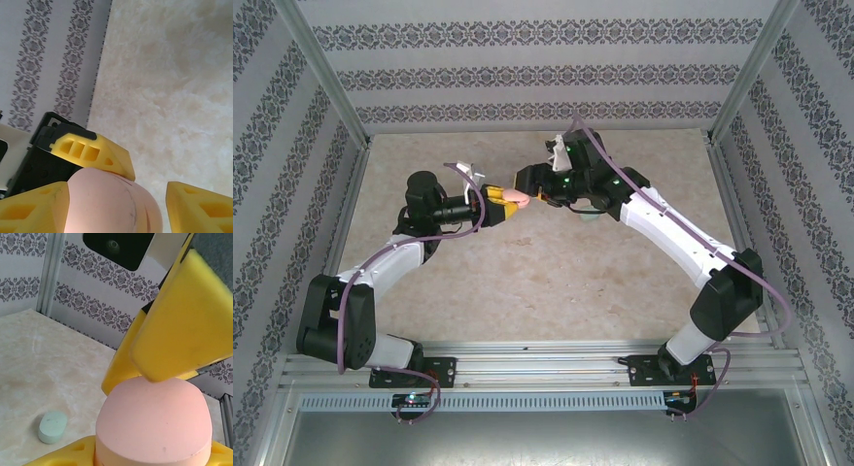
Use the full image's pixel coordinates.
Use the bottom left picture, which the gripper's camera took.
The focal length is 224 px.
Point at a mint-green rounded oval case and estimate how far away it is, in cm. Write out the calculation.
Pixel: (52, 427)
Edge pixels: (46, 443), (58, 411)
Size in pixels = √((58 − 46)² + (443 − 411)²) = 34 px
Actual size ≈ 5.8 cm
Depth = focal length × actual size / size in pixels = 224 × 5.8 / 34 = 38.2 cm
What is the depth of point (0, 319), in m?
0.618
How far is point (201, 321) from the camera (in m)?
0.068
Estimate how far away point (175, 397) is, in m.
0.081
